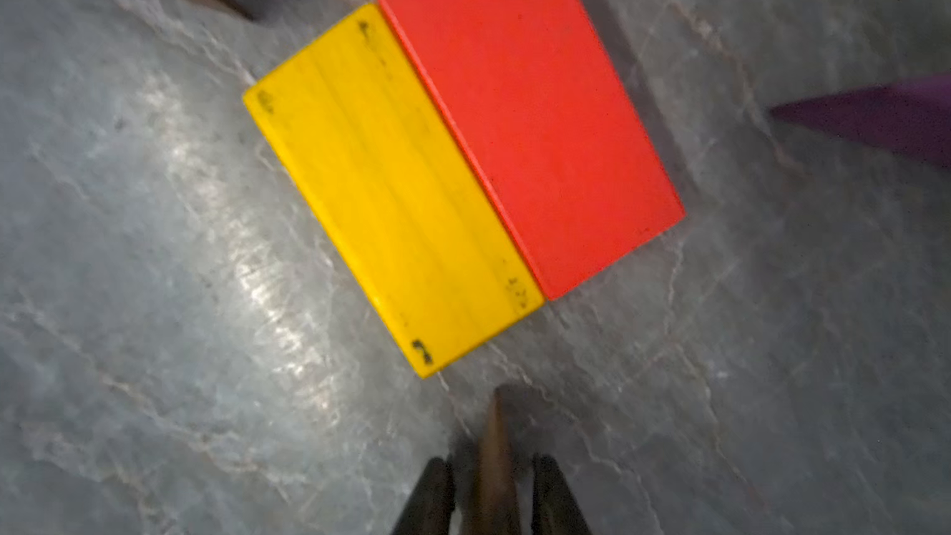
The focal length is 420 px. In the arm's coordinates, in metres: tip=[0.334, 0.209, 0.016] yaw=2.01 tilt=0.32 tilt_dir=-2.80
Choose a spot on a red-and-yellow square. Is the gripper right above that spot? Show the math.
Red-and-yellow square: pixel (461, 142)
Where the gripper would land: (485, 485)
Gap right in the picture ≈ -0.004 m
Gap up in the picture ≈ 0.071 m
Picture right, in the arm's axes = (cos(yaw), sin(yaw)) = (cos(2.01), sin(2.01)) = (-0.425, 0.905)
Picture up, in the arm's axes = (-sin(yaw), cos(yaw)) = (-0.905, -0.425)
Move = gap right × picture right + gap up × picture up = -0.004 × (-0.425, 0.905) + 0.071 × (-0.905, -0.425) = (-0.063, -0.034) m
Goal = tip + move = (0.334, 0.209) + (-0.063, -0.034) = (0.271, 0.175) m
Distance to move = √((-0.063)² + (-0.034)²) = 0.072 m
Lined up (within 0.02 m)? 0.072 ≥ 0.02, so no
